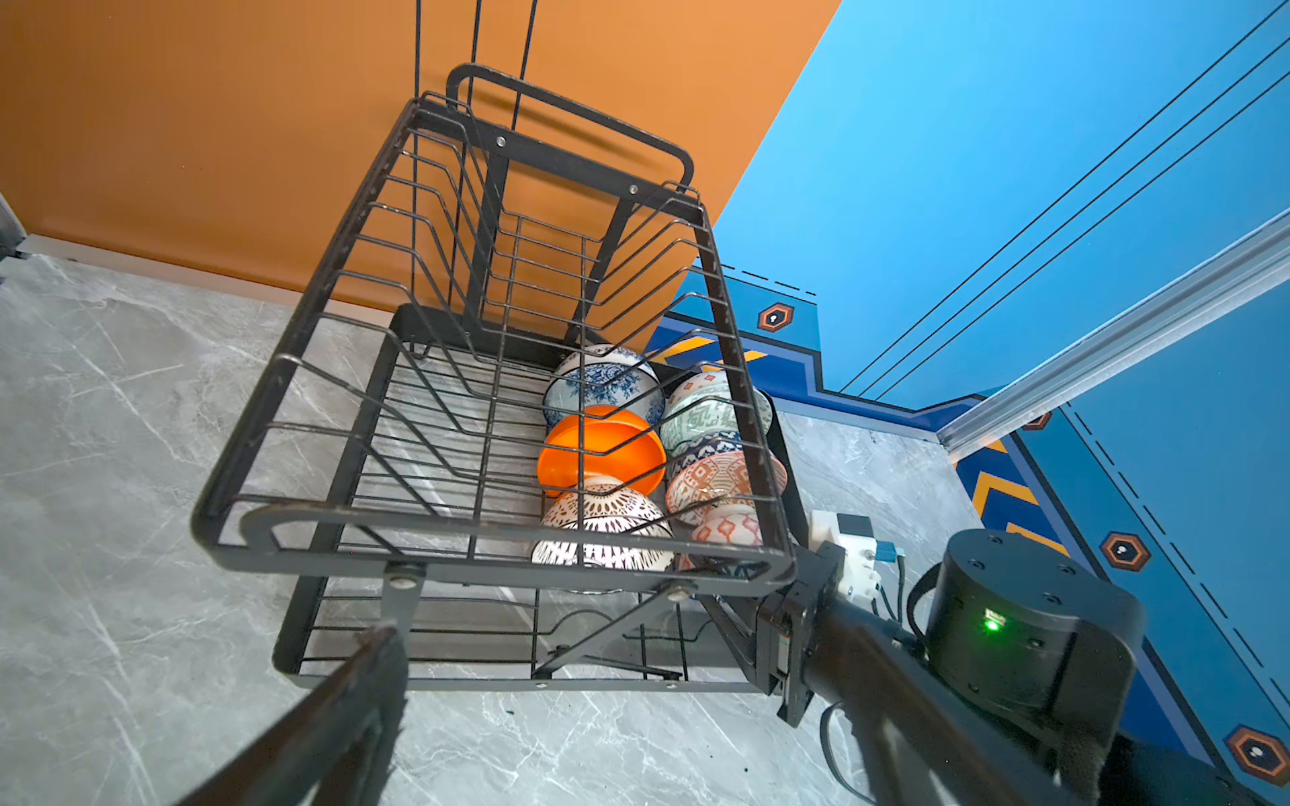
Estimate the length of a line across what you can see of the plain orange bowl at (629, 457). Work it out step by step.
Real size ≈ 10.6 cm
Edge pixels: (542, 451), (663, 449)
Size in pixels = √((663 − 542)² + (451 − 449)²) = 121 px
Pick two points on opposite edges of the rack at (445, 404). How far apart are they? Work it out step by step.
Real size ≈ 21.7 cm
Edge pixels: (286, 327), (792, 541)
Size in pixels = √((792 − 286)² + (541 − 327)²) = 549 px
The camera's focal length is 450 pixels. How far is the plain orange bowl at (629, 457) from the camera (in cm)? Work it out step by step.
Distance = focal length × real size / size in pixels = 450 × 10.6 / 121 = 39.4 cm
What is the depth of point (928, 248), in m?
0.493
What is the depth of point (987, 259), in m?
0.510
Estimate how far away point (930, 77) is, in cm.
36.3
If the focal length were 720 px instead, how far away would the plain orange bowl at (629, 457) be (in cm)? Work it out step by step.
Distance = focal length × real size / size in pixels = 720 × 10.6 / 121 = 63.1 cm
